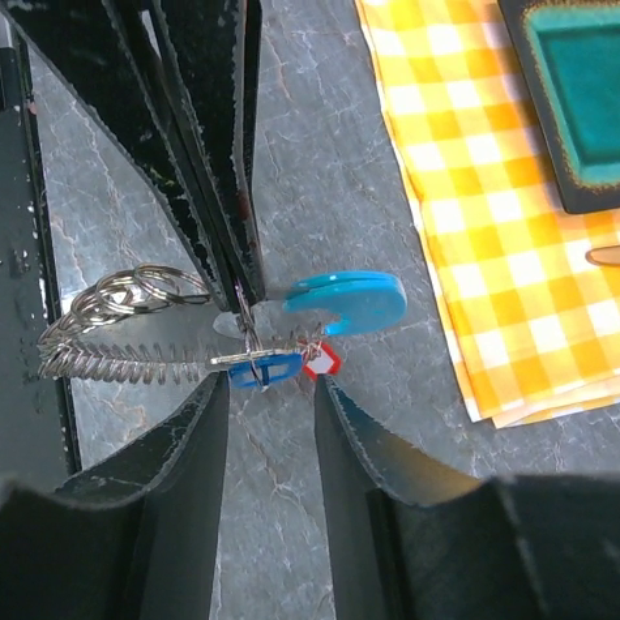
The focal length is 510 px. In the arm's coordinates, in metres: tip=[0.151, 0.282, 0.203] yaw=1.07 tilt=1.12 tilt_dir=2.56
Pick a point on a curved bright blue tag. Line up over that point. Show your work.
Curved bright blue tag: pixel (368, 300)
Going straight down, the gripper lands at: (271, 385)
Gap right in the image ≈ 0.030 m
Gap up in the image ≈ 0.027 m
Image right, in the arm's axes = (cos(yaw), sin(yaw)) = (cos(1.07), sin(1.07)) = (0.480, 0.877)
Image up, in the arm's axes = (-sin(yaw), cos(yaw)) = (-0.877, 0.480)
Move = gap right * image right + gap up * image up = 0.030 * (0.480, 0.877) + 0.027 * (-0.877, 0.480) = (-0.009, 0.039) m
Goal = tip + move = (0.151, 0.282) + (-0.009, 0.039) = (0.142, 0.321) m
Length of the move = sqrt((-0.009)^2 + 0.039^2) = 0.040 m
Already lined up (within 0.02 m)? 0.040 >= 0.02, so no
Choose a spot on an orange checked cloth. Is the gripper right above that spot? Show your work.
Orange checked cloth: pixel (555, 333)
Going straight down, the gripper lands at: (271, 385)
Gap right in the image ≈ 0.237 m
Gap up in the image ≈ 0.061 m
Image right, in the arm's axes = (cos(yaw), sin(yaw)) = (cos(1.07), sin(1.07)) = (0.480, 0.877)
Image up, in the arm's axes = (-sin(yaw), cos(yaw)) = (-0.877, 0.480)
Move = gap right * image right + gap up * image up = 0.237 * (0.480, 0.877) + 0.061 * (-0.877, 0.480) = (0.060, 0.237) m
Goal = tip + move = (0.151, 0.282) + (0.060, 0.237) = (0.211, 0.519) m
Length of the move = sqrt(0.060^2 + 0.237^2) = 0.244 m
Lined up (within 0.02 m)? 0.244 >= 0.02, so no
